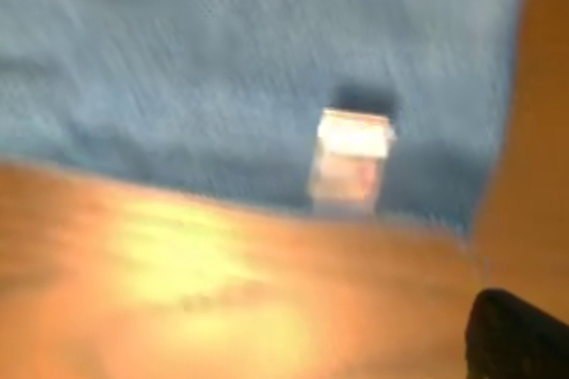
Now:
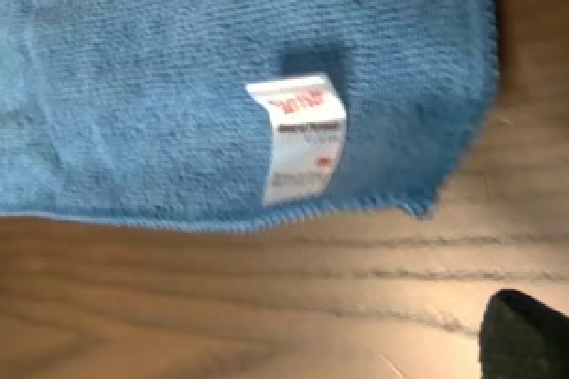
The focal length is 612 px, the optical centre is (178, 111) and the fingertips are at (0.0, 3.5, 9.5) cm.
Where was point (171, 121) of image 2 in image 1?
[218, 111]
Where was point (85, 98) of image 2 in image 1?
[129, 71]
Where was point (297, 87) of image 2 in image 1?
[361, 118]
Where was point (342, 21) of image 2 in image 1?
[406, 77]
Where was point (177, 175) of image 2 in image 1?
[213, 156]
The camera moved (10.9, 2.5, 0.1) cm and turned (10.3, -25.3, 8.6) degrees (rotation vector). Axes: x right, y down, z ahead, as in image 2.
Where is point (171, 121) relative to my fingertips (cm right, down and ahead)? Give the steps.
Same point in image 1: (218, 111)
Lens distortion: small
With the camera's turn undone = (218, 111) rotated by (-10.3, 25.3, -8.6) degrees = (530, 202)
Shift in x = 530 - 171 = 359 px
Pixels from centre = 530 - 178 = 352 px
Depth = (focal length * move right - pixels from centre * move ahead) / shift = (612 * 10.9 - 352 * 0.1) / 359 = (6670.8 - 35.2) / 359 = 6635.6 / 359 = 18.5 cm
Right of the camera = (x - centre x) * depth / focal length = (171 - 178) * 18.5 / 612 = -0.2 cm
Down from the camera = (y - centre y) * depth / focal length = (121 - 111) * 18.5 / 612 = 0.3 cm
Offset = (right, down, depth) - fingertips = (-0.2, 0.3, 18.5) - (0.0, 3.5, 9.5) = (-0.2, -3.2, 9.0) cm
Would the fingertips close on that exact spot? no
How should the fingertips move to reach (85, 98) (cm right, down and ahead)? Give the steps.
Same point in image 1: (129, 71)
Lens distortion: small
With the camera's turn undone = (129, 71) rotated by (-10.3, 25.3, -8.6) degrees = (412, 171)
Shift in x = 412 - 85 = 327 px
Pixels from centre = 412 - 178 = 234 px
Depth = (focal length * move right - pixels from centre * move ahead) / shift = (612 * 10.9 - 234 * 0.1) / 327 = (6670.8 - 23.4) / 327 = 6647.4 / 327 = 20.3 cm
Right of the camera = (x - centre x) * depth / focal length = (85 - 178) * 20.3 / 612 = -3.1 cm
Down from the camera = (y - centre y) * depth / focal length = (98 - 111) * 20.3 / 612 = -0.4 cm
Offset = (right, down, depth) - fingertips = (-3.1, -0.4, 20.3) - (0.0, 3.5, 9.5) = (-3.1, -3.9, 10.8) cm
Would the fingertips close on that exact spot? no
